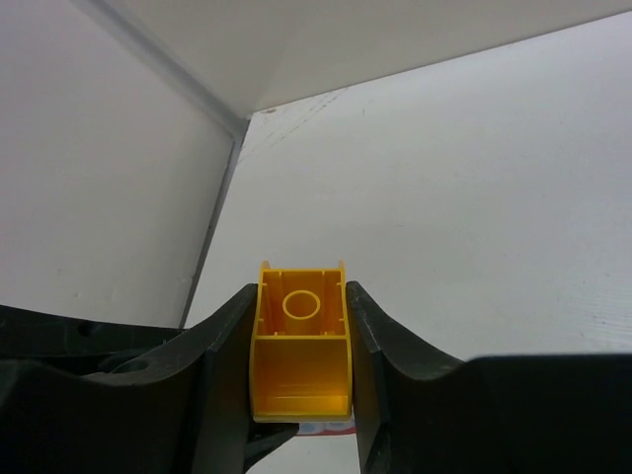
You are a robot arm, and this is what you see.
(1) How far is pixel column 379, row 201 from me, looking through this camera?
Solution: approx. 564 millimeters
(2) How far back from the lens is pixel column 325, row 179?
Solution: approx. 642 millimeters
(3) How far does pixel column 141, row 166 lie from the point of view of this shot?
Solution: approx. 739 millimeters
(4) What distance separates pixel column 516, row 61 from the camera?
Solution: approx. 518 millimeters
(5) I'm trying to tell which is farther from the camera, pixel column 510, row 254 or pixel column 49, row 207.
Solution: pixel column 49, row 207
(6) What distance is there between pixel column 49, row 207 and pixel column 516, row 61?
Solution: approx. 724 millimeters
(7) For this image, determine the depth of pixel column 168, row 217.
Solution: approx. 786 millimeters
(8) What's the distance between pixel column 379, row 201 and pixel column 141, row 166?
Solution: approx. 467 millimeters
